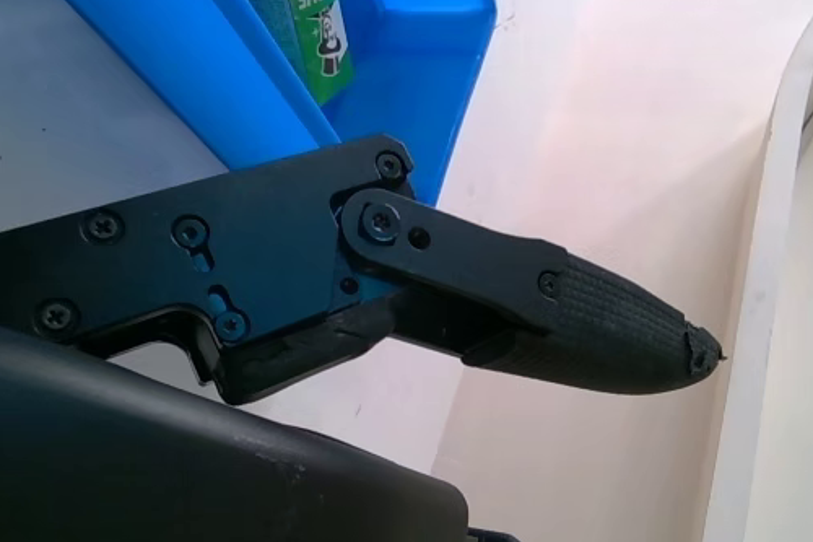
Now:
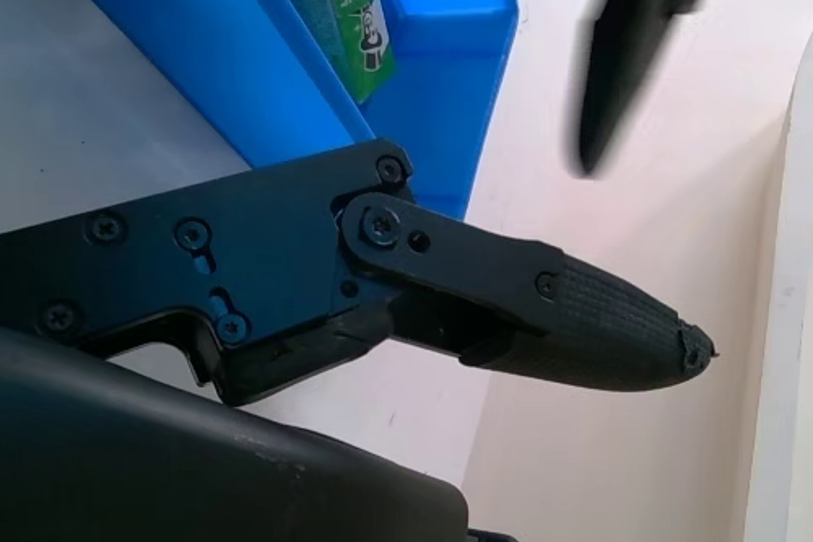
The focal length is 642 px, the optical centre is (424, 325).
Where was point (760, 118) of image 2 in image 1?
[743, 122]
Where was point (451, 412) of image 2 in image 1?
[423, 406]
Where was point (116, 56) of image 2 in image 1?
[82, 48]
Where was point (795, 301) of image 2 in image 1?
[766, 307]
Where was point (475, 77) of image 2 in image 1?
[451, 77]
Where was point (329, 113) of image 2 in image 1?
[294, 113]
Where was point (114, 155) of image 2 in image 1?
[78, 147]
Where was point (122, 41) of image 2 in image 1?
[89, 33]
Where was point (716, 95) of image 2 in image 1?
[701, 97]
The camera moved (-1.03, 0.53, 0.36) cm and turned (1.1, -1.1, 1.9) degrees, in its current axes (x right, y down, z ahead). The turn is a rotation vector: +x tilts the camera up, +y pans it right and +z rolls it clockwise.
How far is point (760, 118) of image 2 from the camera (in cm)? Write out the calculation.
Same point in image 1: (743, 122)
Lens distortion: small
Without the rotation = (743, 122) rotated by (-1.1, 1.1, -1.9) degrees = (750, 123)
Parallax in x = 750 - 760 = -10 px
Pixels from centre = 750 - 424 = 326 px
Depth = (focal length × move right - pixels from centre × move ahead) / parallax = (642 × (-1.03) - 326 × 0.36) / (-10) = (-661.26 - 117.36) / (-10) = -778.62 / (-10) = 77.9 cm
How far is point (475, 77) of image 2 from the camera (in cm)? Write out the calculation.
Same point in image 1: (451, 77)
Lens distortion: small
Without the rotation = (451, 77) rotated by (-1.1, 1.1, -1.9) degrees = (455, 90)
Parallax in x = 455 - 475 = -20 px
Pixels from centre = 455 - 424 = 31 px
Depth = (focal length × move right - pixels from centre × move ahead) / parallax = (642 × (-1.03) - 31 × 0.36) / (-20) = (-661.26 - 11.16) / (-20) = -672.42 / (-20) = 33.6 cm
